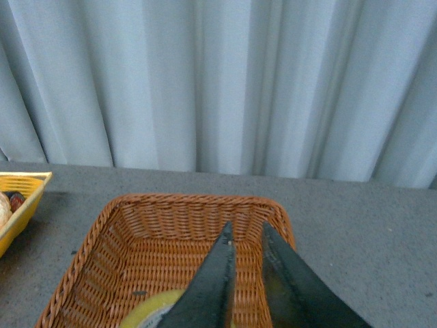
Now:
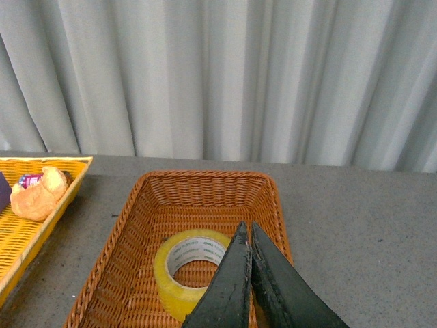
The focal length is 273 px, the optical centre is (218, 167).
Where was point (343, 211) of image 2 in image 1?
[374, 247]
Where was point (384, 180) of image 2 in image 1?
[420, 202]
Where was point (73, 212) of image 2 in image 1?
[22, 247]
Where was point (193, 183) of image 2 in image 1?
[179, 211]
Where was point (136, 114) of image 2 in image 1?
[112, 116]
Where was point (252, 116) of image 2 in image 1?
[256, 120]
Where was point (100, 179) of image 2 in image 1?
[65, 198]
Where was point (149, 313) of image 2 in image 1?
out of view
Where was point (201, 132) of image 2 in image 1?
[192, 140]
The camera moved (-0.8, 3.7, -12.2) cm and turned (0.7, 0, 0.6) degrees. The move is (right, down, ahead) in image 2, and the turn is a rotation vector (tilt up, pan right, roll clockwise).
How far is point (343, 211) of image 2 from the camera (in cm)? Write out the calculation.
In image 1: (374, 247)
Lens distortion: small
Without the rotation = (374, 247) rotated by (-0.7, 0, -0.6) degrees = (375, 249)
Disparity in y = 249 − 211 = 38 px
Pixels from centre = 249 − 167 = 82 px
Depth = (focal length × move down − pixels from centre × move ahead) / disparity = (273 × 3.7 − 82 × (-12.2)) / 38 = (1010.1 − (-1000.4)) / 38 = 2010.5 / 38 = 52.9 cm
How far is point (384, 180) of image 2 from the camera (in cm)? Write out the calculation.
In image 1: (420, 202)
Lens distortion: small
Without the rotation = (420, 202) rotated by (-0.7, 0, -0.6) degrees = (421, 203)
Disparity in x = 421 − 384 = 37 px
Pixels from centre = 421 − 218 = 203 px
Depth = (focal length × move right − pixels from centre × move ahead) / disparity = (273 × (-0.8) − 203 × (-12.2)) / 37 = (-218.4 − (-2476.6)) / 37 = 2258.2 / 37 = 61.0 cm
